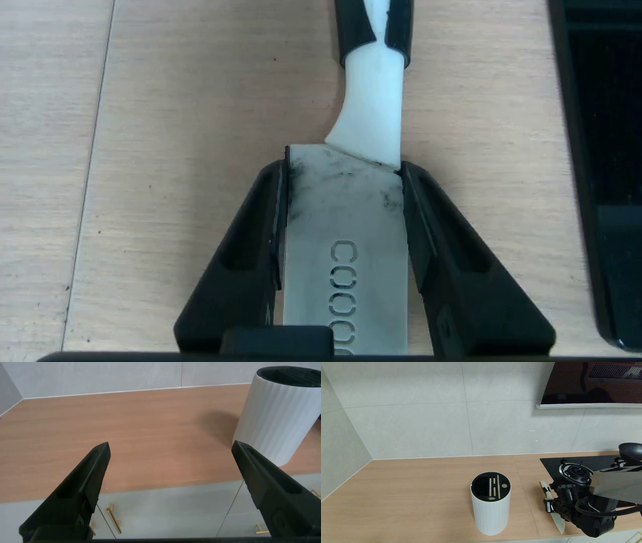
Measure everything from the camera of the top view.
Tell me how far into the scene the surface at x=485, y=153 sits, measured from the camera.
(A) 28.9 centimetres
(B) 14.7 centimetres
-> B
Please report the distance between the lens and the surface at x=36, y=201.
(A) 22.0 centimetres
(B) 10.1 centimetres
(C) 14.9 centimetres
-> C
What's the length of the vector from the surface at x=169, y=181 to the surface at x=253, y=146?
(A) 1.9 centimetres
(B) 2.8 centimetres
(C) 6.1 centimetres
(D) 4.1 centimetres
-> D
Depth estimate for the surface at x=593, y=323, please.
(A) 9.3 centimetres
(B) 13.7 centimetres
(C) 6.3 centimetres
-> B
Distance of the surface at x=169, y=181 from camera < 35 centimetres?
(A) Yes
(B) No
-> A
